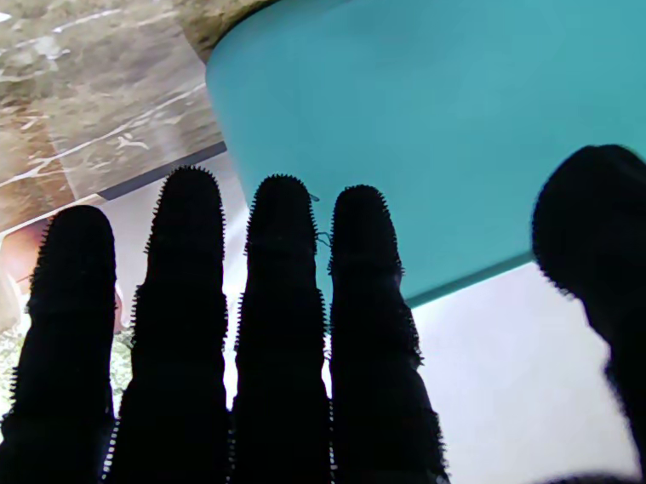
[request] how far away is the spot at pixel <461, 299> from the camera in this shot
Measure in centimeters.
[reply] 62.7 cm
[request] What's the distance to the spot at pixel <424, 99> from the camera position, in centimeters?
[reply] 20.6 cm
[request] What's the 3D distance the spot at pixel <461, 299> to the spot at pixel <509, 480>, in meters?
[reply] 0.244 m
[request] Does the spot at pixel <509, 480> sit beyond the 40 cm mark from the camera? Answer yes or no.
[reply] Yes
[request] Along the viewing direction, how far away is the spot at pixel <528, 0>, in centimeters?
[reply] 20.9 cm
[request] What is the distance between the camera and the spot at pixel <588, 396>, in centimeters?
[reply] 64.6 cm
